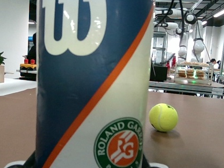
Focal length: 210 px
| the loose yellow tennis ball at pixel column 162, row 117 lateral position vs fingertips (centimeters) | right 14.4 |
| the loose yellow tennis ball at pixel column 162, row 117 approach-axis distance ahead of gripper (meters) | 0.304 |
